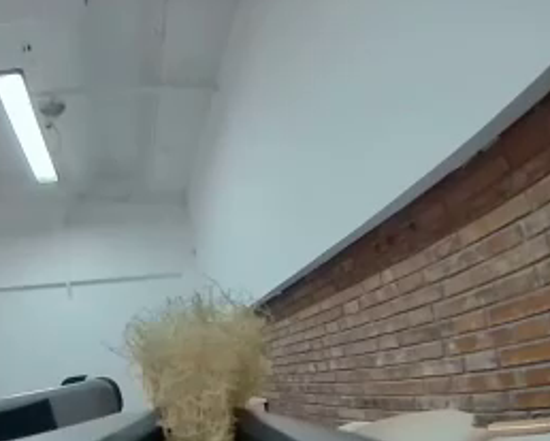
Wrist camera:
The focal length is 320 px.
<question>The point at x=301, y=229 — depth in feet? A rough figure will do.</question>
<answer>5 ft</answer>
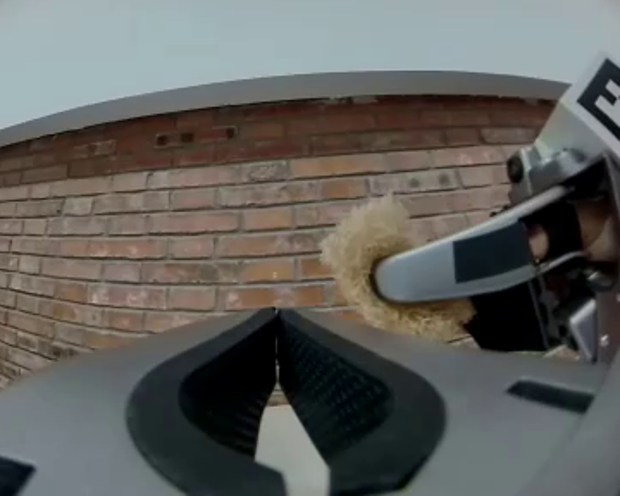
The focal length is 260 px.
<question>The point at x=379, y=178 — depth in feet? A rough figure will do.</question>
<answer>2 ft</answer>
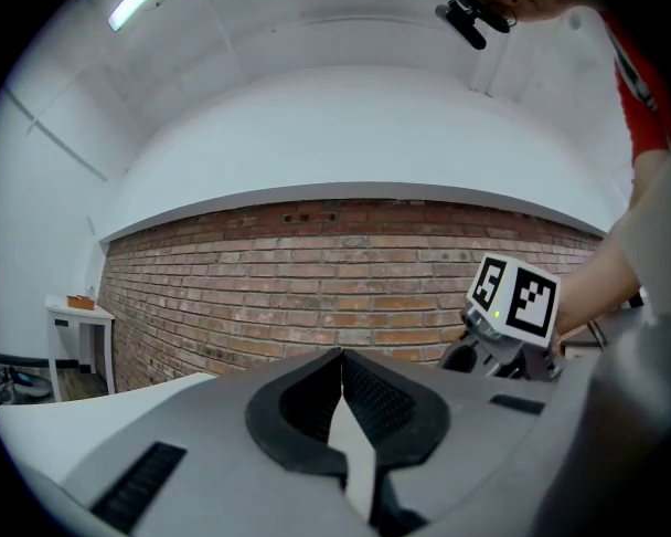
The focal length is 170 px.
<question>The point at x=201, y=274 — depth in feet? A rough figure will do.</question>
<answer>2 ft</answer>
